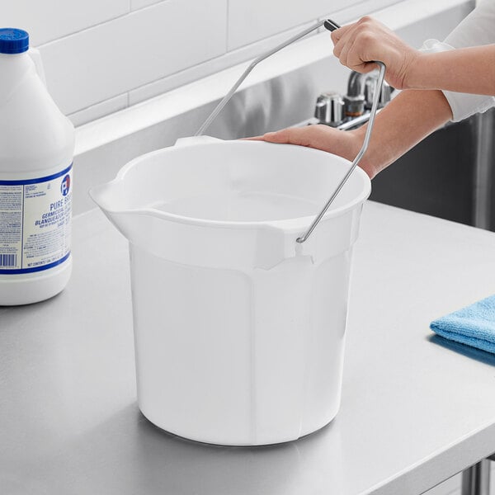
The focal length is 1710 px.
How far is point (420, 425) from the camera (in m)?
1.872
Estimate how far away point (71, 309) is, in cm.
212.6
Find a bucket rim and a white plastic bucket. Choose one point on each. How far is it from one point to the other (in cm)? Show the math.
Bucket rim: pixel (235, 223), depth ≈ 171.1 cm
White plastic bucket: pixel (237, 285), depth ≈ 175.1 cm
Difference in the image plane ≈ 6.3 cm
Depth difference = 175.1 − 171.1 = 4.0 cm
Total distance = √(difference in the image plane² + depth difference²) = √(6.3² + 4.0²) = 7.5 cm
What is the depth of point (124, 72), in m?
2.513
